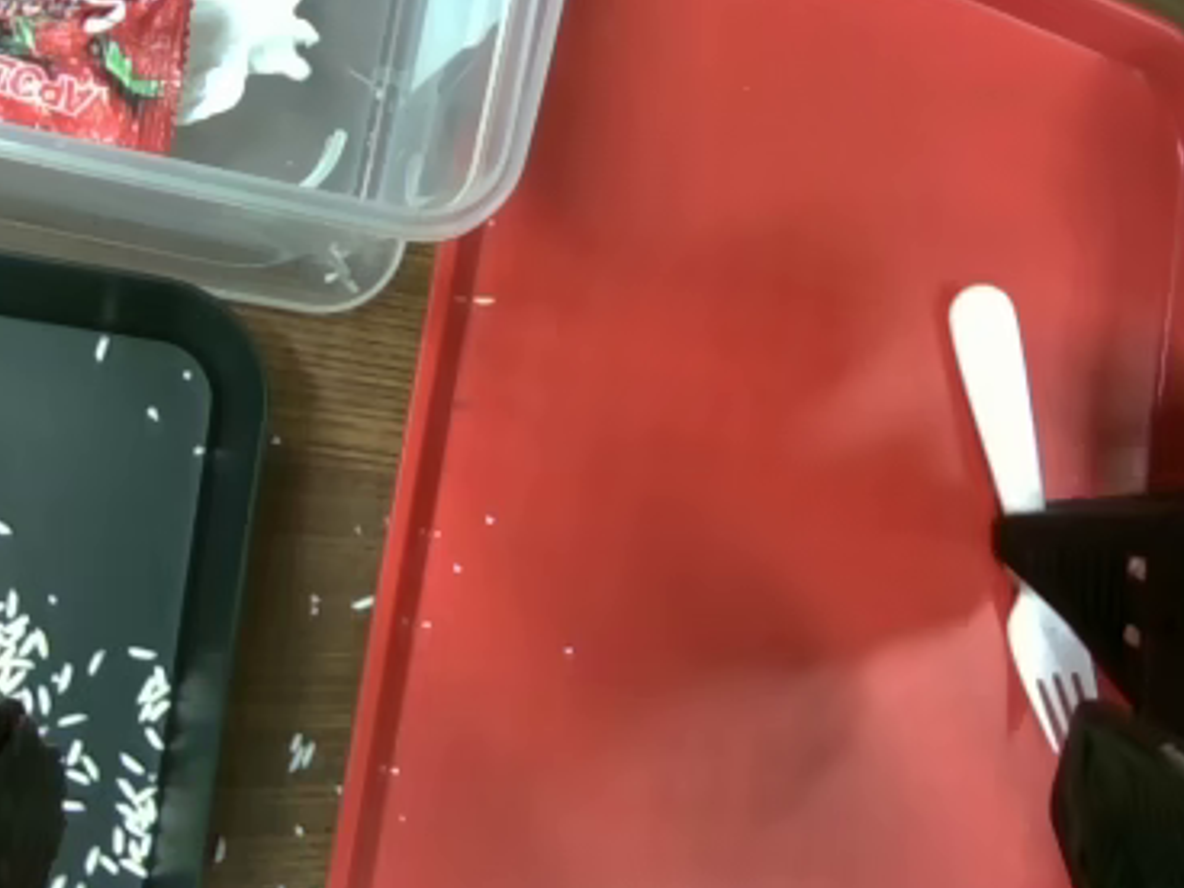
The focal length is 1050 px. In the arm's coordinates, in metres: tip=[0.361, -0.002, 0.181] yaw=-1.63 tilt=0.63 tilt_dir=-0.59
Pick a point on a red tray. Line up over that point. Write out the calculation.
Red tray: pixel (703, 757)
Going straight down, the gripper lands at: (300, 565)
Gap right in the image ≈ 0.120 m
Gap up in the image ≈ -0.059 m
Image right, in the arm's axes = (cos(yaw), sin(yaw)) = (cos(-1.63), sin(-1.63)) = (-0.059, -0.998)
Image up, in the arm's axes = (-sin(yaw), cos(yaw)) = (0.998, -0.059)
Move = gap right · image right + gap up · image up = 0.120 · (-0.059, -0.998) + (-0.059) · (0.998, -0.059) = (-0.066, -0.116) m
Goal = tip + move = (0.361, -0.002) + (-0.066, -0.116) = (0.295, -0.118) m
Distance to move = √((-0.066)² + (-0.116)²) = 0.133 m
Lined up to begin with (within 0.02 m)? 0.133 ≥ 0.02, so no
